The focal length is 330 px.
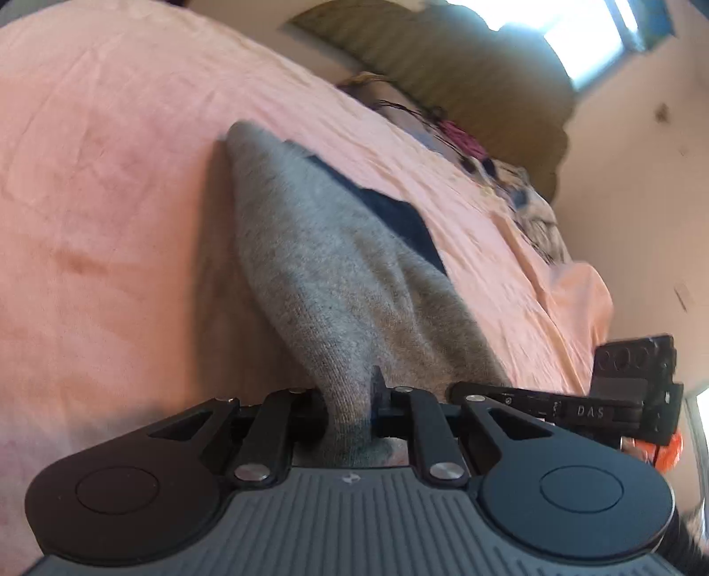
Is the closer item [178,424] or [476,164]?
[178,424]

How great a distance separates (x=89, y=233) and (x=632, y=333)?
99.00 inches

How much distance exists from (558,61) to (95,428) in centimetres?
211.6

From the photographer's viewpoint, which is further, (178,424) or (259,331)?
(259,331)

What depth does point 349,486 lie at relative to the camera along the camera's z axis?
2.22 inches

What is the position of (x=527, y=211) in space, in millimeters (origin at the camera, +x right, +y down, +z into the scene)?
(774, -367, 1279)

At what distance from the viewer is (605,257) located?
185.0 cm

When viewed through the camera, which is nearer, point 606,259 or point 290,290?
point 290,290

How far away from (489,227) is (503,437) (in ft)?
2.281

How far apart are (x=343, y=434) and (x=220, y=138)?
0.273 metres

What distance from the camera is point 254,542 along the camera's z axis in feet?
0.134

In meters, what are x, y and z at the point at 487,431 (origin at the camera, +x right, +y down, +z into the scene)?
(0.034, 0.034, 0.073)

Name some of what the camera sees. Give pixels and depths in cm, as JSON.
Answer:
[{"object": "olive pillow", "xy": [465, 70], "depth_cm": 124.9}]

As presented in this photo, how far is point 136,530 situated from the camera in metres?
0.037

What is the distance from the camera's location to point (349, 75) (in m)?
1.242

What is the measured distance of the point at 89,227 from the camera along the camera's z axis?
5.61 inches

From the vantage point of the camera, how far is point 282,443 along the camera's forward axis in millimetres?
72

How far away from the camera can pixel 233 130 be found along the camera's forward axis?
0.810 feet
